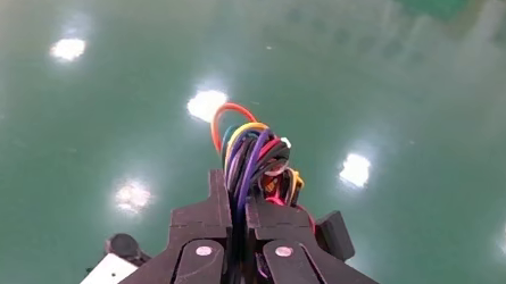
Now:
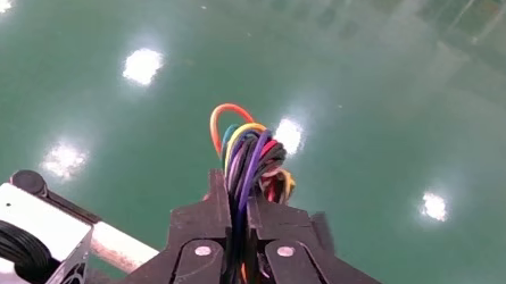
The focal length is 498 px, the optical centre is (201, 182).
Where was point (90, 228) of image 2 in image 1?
out of view
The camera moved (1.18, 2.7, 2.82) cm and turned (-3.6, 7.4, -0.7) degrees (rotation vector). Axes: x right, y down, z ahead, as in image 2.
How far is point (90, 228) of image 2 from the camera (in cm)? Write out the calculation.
In image 1: out of view, so can't triangulate
Depth by eye ≈ 30.0 cm
